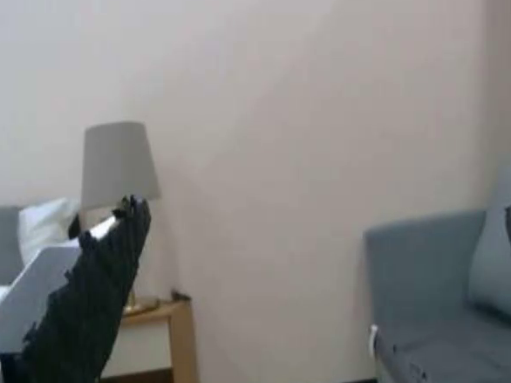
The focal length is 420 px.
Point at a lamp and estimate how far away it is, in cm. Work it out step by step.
Pixel: (119, 172)
Edge pixels: (83, 168), (152, 158)
Apparent span = √((152 − 83)² + (168 − 158)²) = 70 px
Real span ≈ 26.5 cm
Depth = focal length × real span / apparent span = 420 × 26.5 / 70 = 159.0 cm
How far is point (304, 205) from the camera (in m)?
1.966
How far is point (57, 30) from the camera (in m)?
1.961
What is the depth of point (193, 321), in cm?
194.3
